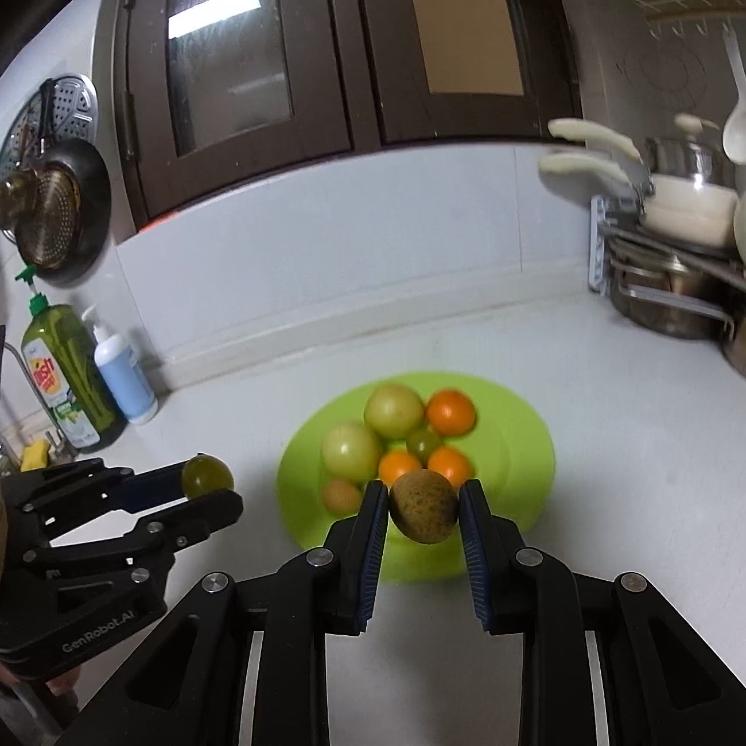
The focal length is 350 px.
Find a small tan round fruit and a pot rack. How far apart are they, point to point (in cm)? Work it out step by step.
Small tan round fruit: pixel (422, 498), depth ≈ 11.4 cm
Pot rack: pixel (613, 216), depth ≈ 43.5 cm
Difference in the image plane ≈ 42.6 cm
Depth difference = 43.5 - 11.4 = 32.1 cm
Total distance = sqrt(difference in the image plane^2 + depth difference^2) = sqrt(42.6^2 + 32.1^2) = 53.3 cm
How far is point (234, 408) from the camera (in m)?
0.388
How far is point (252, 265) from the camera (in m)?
0.408
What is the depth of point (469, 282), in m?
0.490
